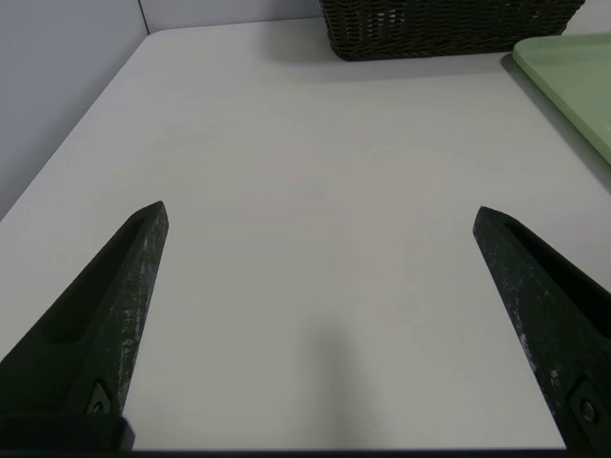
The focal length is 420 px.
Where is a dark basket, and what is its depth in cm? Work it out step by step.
Location: (383, 27)
Edge pixels: (327, 28), (564, 28)
Apparent size = 564 - 327 = 237 px
Physical size: about 23.7 cm
Depth = focal length * physical size / apparent size = 420 * 23.7 / 237 = 42.0 cm
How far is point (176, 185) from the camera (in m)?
0.306
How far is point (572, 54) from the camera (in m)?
0.404
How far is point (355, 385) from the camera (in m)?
0.183
